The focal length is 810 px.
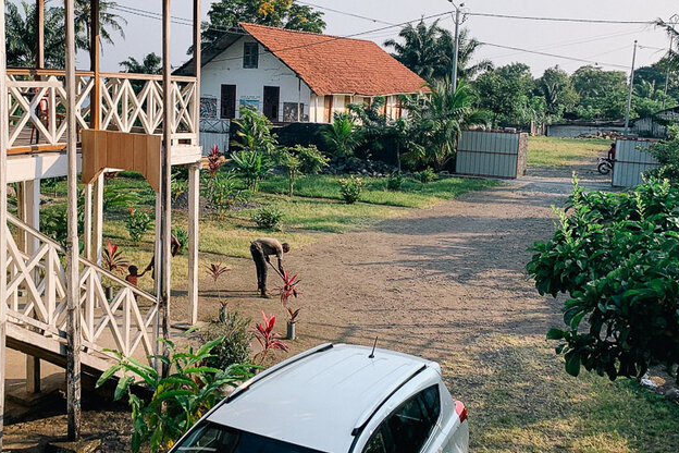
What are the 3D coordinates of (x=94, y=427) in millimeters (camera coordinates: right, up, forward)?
(-2870, -2350, 9306)

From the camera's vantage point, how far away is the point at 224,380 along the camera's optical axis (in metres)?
8.13

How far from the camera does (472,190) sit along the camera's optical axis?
3134 centimetres

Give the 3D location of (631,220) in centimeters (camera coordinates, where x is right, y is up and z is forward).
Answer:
(269, 6, 776)

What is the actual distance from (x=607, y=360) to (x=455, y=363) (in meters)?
5.34

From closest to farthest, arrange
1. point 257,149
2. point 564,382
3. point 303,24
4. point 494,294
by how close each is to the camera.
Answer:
point 564,382 < point 494,294 < point 257,149 < point 303,24

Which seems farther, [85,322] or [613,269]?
[85,322]

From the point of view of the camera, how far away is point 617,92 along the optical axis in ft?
264

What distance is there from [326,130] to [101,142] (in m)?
25.5

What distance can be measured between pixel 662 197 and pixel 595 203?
61 centimetres

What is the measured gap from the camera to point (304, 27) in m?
55.4

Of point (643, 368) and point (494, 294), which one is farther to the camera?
point (494, 294)

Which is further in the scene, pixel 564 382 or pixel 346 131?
pixel 346 131

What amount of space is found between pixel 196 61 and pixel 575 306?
21.6 ft

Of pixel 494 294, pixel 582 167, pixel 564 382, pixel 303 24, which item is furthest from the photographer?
pixel 303 24

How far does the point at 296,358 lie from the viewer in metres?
6.92

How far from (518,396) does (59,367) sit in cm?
629

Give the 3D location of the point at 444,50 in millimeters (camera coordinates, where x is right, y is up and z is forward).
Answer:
(6924, 11693, 54261)

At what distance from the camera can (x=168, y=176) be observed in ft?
32.2

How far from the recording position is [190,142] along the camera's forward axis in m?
11.5

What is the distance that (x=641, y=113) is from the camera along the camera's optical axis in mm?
64397

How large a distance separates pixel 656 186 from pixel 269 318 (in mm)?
6275

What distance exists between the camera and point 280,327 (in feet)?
43.9
